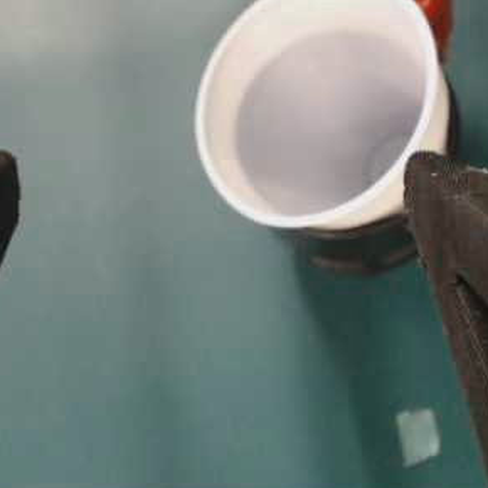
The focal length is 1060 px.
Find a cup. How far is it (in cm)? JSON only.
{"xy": [322, 91], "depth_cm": 36.2}
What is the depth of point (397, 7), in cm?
31.5
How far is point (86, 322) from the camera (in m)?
0.40
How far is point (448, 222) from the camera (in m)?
0.11
